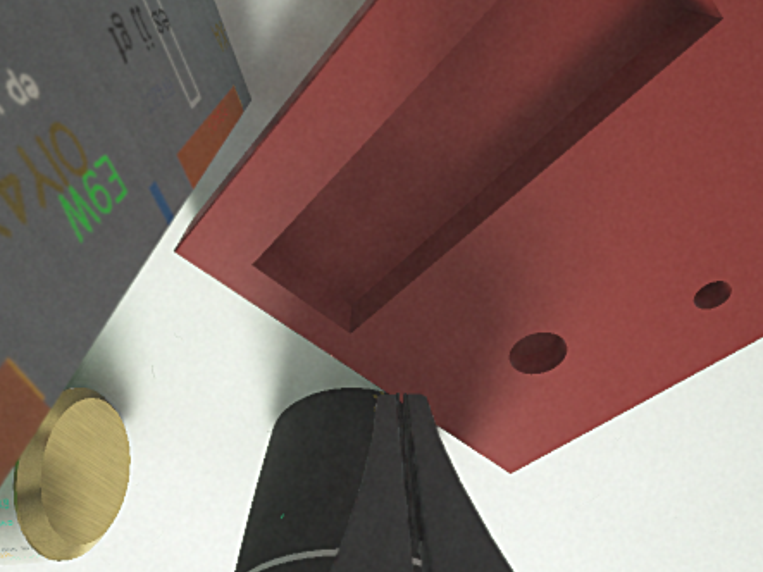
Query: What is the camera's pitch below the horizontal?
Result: Approximately 55 degrees
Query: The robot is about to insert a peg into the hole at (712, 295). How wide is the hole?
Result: Approximately 0.9 centimetres
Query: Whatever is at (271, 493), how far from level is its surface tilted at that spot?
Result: Approximately 86 degrees
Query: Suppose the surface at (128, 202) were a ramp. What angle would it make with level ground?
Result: Approximately 90 degrees
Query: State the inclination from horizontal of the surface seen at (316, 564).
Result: Approximately 89 degrees
